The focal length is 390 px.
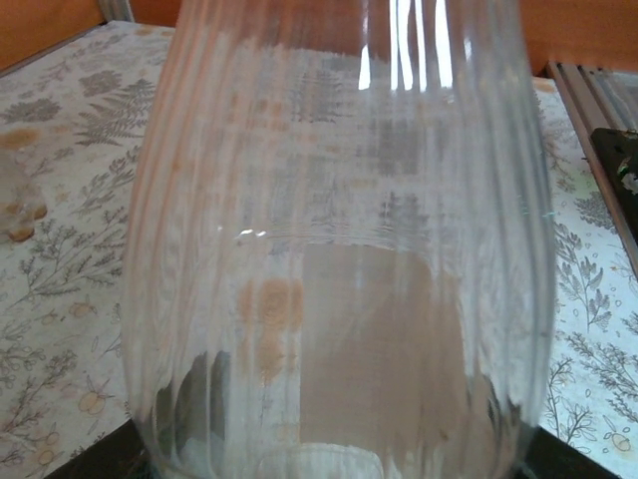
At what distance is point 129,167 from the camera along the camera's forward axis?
369 millimetres

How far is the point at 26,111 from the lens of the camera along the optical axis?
0.433 m

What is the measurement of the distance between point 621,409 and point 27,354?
357mm

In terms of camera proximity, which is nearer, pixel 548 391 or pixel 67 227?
pixel 548 391

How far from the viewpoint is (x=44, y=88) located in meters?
0.472

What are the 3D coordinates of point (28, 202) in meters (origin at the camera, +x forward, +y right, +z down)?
(0.326, -0.247, -0.031)

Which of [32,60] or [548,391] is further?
[32,60]

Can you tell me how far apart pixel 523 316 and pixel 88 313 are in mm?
294

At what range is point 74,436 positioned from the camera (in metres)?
0.204

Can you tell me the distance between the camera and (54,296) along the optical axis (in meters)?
0.265

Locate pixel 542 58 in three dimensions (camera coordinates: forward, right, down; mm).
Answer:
(592, 343, -277)

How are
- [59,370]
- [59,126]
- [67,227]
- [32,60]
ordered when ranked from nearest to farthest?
[59,370], [67,227], [59,126], [32,60]

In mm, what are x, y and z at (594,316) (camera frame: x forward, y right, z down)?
(271, 194, 55)

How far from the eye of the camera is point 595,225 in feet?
1.109

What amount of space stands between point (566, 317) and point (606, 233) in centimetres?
11.4

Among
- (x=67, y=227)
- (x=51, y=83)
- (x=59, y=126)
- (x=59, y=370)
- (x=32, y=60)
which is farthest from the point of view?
(x=32, y=60)

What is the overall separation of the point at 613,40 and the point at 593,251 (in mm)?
431

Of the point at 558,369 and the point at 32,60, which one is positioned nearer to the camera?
the point at 558,369

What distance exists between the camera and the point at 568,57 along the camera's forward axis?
58.4 centimetres

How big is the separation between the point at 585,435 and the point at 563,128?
0.368 metres

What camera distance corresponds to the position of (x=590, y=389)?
0.234m

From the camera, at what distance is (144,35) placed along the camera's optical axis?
0.604 m

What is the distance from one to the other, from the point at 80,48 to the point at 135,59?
0.095 metres
